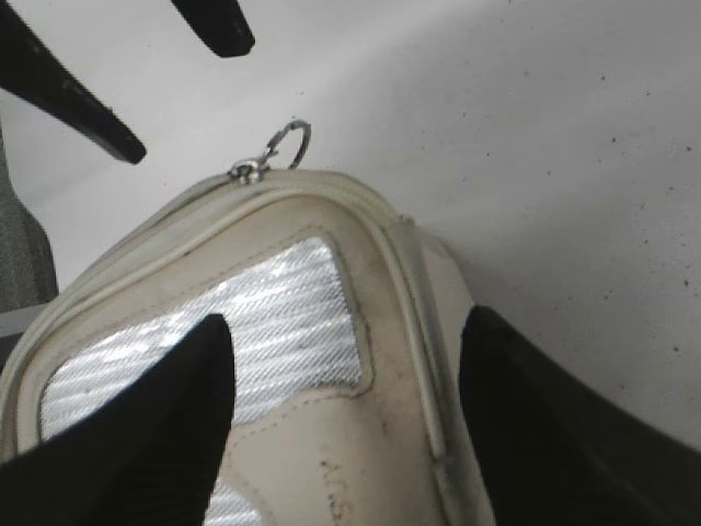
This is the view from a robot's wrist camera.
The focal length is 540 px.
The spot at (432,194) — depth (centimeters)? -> Estimated at 26.6 centimeters.
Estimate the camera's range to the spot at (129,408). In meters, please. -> About 0.081 meters from the camera.
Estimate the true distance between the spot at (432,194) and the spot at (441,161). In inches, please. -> Straight line: 0.7 inches.
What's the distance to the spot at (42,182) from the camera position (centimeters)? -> Maybe 36.1 centimeters.
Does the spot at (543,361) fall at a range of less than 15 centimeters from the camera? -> Yep
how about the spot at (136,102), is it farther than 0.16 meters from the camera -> Yep
